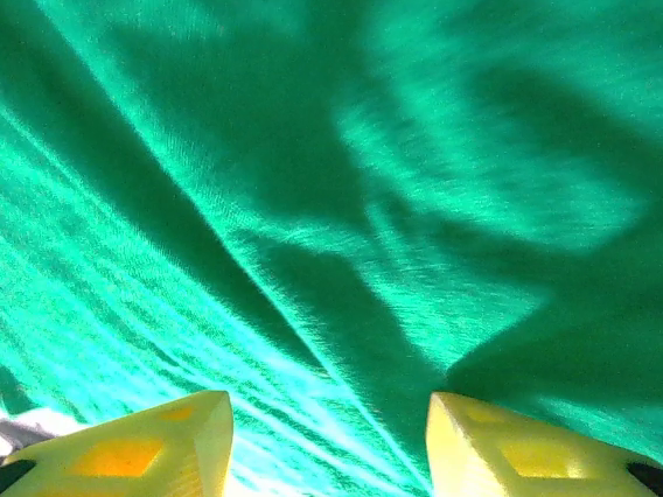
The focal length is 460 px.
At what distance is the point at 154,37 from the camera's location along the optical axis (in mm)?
69

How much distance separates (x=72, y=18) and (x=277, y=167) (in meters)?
0.04

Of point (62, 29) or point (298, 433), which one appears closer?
point (62, 29)

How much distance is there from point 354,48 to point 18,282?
6.54 inches

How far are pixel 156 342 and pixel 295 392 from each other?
50 mm

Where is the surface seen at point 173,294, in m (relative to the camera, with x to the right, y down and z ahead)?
(-0.040, 0.012, 0.116)

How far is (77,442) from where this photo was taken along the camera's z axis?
0.07 m

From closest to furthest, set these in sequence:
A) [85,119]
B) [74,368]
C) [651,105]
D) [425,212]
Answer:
1. [651,105]
2. [425,212]
3. [85,119]
4. [74,368]

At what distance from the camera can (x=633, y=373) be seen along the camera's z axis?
0.07 meters

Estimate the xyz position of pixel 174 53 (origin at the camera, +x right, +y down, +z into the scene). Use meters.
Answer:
(-0.024, -0.030, 0.069)

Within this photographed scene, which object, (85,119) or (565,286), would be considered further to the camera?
(85,119)

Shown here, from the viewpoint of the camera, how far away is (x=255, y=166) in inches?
2.99

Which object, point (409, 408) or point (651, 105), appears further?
point (409, 408)

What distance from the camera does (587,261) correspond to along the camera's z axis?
0.198 ft

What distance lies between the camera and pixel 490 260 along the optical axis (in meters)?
0.07

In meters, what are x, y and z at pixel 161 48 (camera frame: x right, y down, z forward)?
(-0.026, -0.031, 0.069)

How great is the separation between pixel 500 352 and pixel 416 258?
0.02 metres

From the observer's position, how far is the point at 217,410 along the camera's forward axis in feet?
0.27

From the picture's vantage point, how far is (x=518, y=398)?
8.3 cm

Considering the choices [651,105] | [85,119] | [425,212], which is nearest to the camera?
[651,105]

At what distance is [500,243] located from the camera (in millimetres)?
65

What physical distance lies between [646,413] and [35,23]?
0.12 meters
